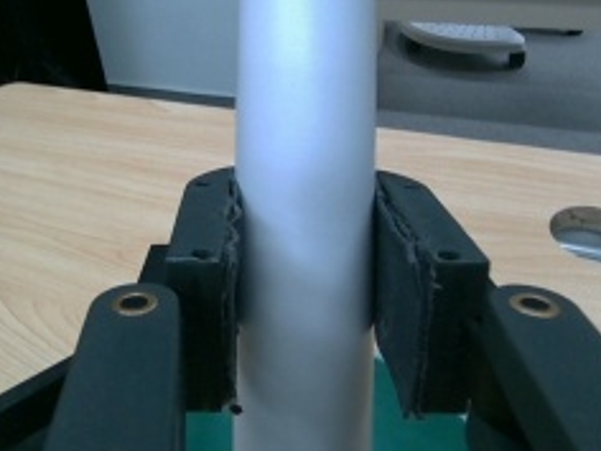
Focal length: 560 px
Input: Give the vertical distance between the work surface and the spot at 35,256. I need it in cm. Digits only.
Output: 0
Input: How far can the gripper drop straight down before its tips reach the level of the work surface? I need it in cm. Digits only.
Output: 15
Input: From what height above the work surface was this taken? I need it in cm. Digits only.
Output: 22
